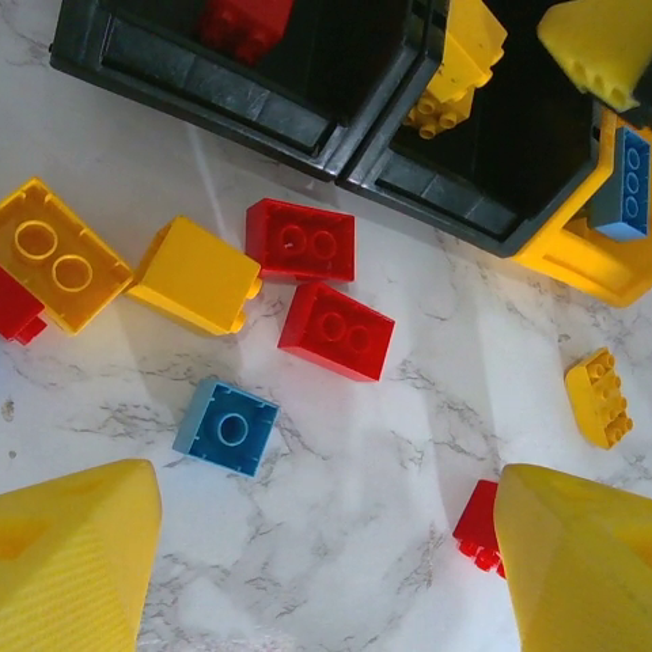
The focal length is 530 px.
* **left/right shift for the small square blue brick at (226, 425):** 42 mm to the left.
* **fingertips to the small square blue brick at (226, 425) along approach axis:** 99 mm.
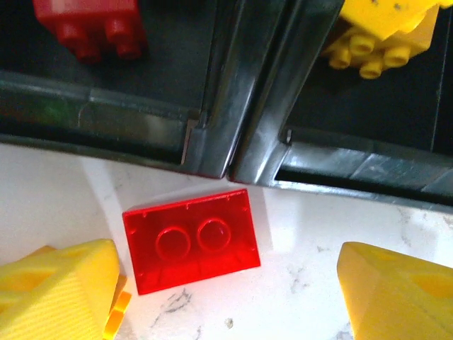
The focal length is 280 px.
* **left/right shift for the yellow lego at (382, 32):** 54 mm to the right.
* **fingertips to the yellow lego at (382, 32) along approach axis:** 42 mm.
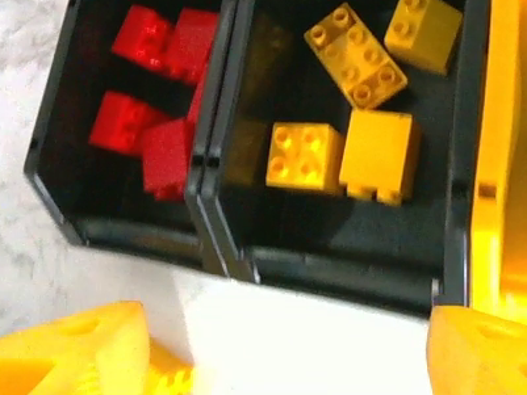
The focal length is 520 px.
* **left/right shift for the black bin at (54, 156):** 138 mm to the left.
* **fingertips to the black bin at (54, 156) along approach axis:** 197 mm.
